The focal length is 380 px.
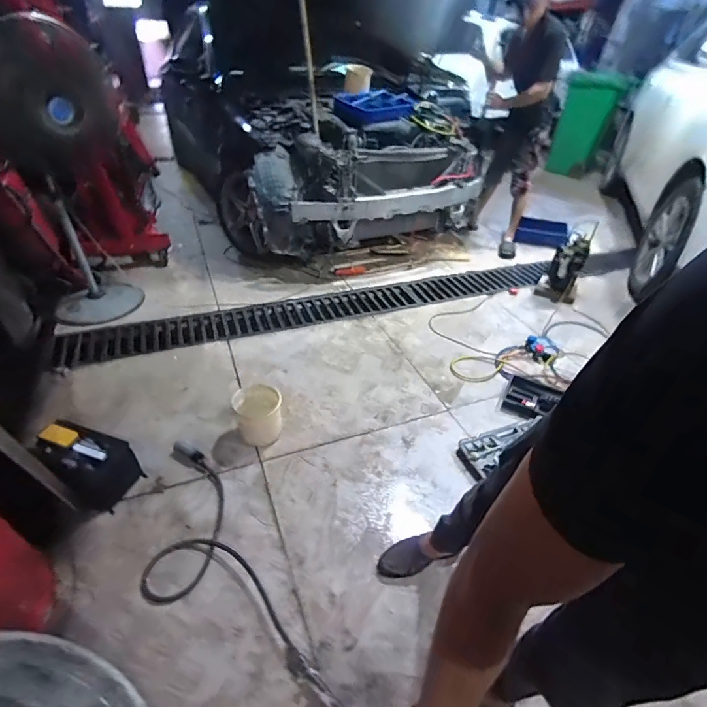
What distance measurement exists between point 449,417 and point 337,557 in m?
0.761

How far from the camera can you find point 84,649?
2.766 feet

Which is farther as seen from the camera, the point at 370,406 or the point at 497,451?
the point at 370,406

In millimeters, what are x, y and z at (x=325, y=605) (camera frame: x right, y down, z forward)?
(-76, 698, 1006)

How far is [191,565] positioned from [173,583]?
6.1 cm

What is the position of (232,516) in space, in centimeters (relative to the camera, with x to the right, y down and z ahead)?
(-38.9, 53.2, 119.6)

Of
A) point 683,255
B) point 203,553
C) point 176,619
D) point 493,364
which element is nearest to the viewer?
point 176,619

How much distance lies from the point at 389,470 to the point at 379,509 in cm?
16.0

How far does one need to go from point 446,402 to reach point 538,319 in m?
0.978

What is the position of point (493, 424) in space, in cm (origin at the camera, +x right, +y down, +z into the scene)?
(58.6, 30.2, 157.9)

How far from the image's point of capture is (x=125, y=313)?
6.754ft

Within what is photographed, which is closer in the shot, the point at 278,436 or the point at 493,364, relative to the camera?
the point at 278,436

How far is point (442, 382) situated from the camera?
5.813 feet

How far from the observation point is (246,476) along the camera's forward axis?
1326 millimetres

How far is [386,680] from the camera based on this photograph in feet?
2.916

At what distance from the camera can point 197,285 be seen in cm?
243.8

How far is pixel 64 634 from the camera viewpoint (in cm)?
86.9

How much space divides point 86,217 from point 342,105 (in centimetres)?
161.7

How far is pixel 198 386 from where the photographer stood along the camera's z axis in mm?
1698

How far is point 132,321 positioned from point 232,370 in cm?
72.4

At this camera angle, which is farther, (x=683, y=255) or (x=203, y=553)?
(x=683, y=255)

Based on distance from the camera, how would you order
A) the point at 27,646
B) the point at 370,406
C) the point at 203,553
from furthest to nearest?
the point at 370,406, the point at 203,553, the point at 27,646

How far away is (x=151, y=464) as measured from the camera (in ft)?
4.359
